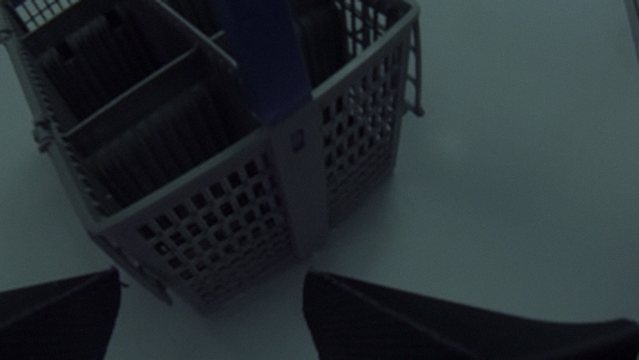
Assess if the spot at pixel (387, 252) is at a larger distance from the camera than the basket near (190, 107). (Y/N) Y.
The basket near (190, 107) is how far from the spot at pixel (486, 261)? About 179mm.
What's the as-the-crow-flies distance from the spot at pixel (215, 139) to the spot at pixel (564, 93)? About 254mm.
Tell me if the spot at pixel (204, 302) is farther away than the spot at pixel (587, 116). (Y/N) N.
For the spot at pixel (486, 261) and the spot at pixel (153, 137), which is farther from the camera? The spot at pixel (486, 261).
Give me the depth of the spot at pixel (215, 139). About 222mm.
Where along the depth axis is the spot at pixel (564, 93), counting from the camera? About 291mm.
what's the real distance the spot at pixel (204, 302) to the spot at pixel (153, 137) About 87mm.
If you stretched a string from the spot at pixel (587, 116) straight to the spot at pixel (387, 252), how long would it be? About 187mm.
